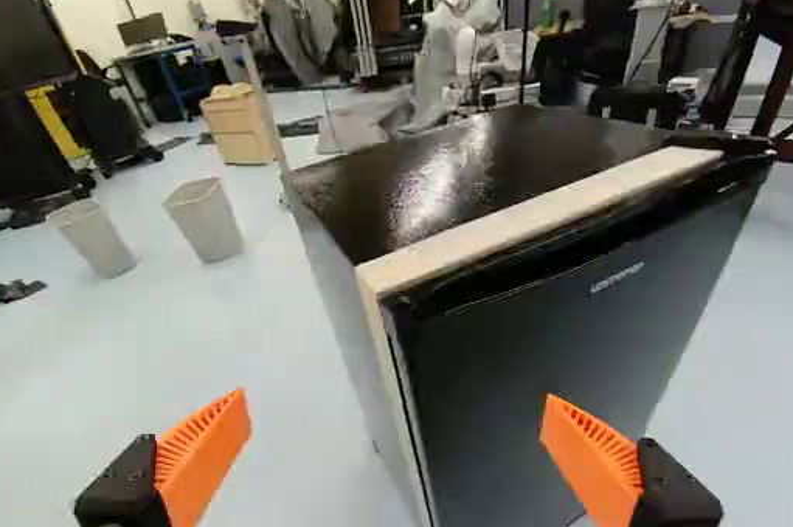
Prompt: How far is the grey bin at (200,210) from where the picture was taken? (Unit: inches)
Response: Approximately 74.6 in.

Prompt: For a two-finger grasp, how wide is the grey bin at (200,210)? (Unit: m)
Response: Approximately 0.277 m.

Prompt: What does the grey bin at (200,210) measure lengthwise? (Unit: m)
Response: Approximately 0.423 m.

